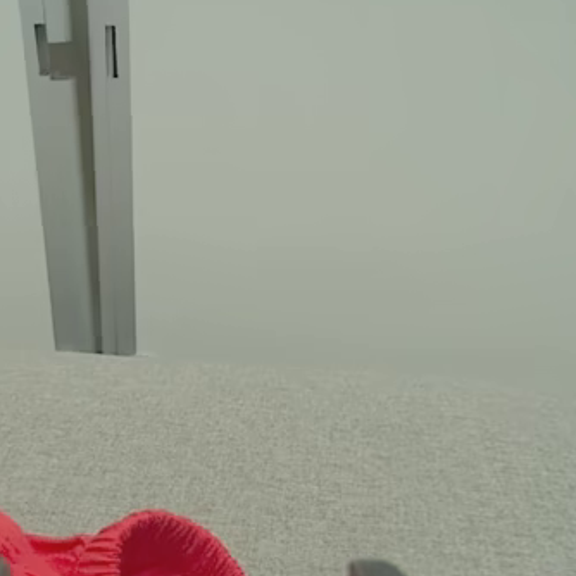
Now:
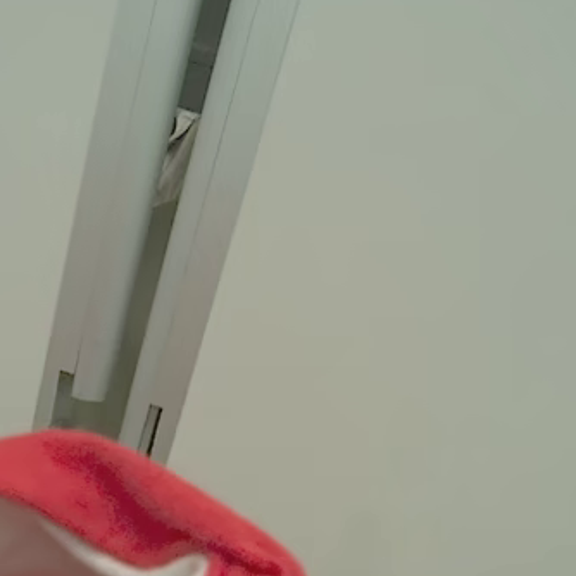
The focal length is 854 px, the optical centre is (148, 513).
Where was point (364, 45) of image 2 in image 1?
out of view
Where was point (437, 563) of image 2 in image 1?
[332, 86]
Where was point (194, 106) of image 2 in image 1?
out of view
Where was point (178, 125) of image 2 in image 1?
out of view
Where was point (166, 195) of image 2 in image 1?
out of view
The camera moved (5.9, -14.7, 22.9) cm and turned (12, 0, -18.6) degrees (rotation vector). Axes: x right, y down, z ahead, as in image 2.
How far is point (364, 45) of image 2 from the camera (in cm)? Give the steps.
Same point in image 1: out of view, so can't triangulate
Estimated depth ≈ 38.6 cm
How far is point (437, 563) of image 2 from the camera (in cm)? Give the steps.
Same point in image 1: (332, 86)
Lens distortion: small
With the camera's turn undone = (332, 86) rotated by (-12, 0, 18.6) degrees = (410, 361)
Parallax in y = 361 - 563 = -202 px
Pixels from centre = 361 - 513 = -152 px
Depth = (focal length × move down - pixels from centre × move ahead) / parallax = (854 × (-14.7) - (-152) × 22.9) / (-202) = (-12553.8 - (-3480.8)) / (-202) = -9073 / (-202) = 44.9 cm
